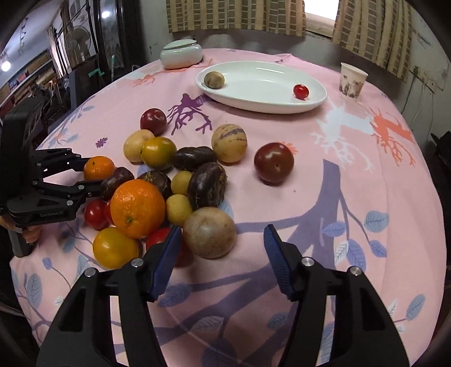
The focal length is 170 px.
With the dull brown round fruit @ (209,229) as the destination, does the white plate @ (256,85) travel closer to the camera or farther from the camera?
closer
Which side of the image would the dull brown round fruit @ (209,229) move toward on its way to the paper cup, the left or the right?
right
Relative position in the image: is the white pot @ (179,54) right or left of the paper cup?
left
